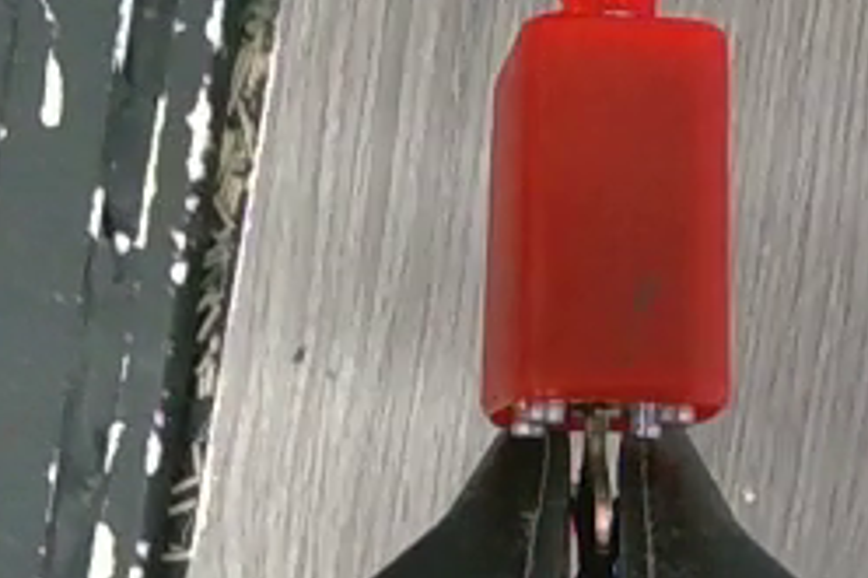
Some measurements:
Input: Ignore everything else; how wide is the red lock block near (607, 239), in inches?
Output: 0.7in
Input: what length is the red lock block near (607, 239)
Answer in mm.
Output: 29mm
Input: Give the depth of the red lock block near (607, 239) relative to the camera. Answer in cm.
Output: 10.2cm
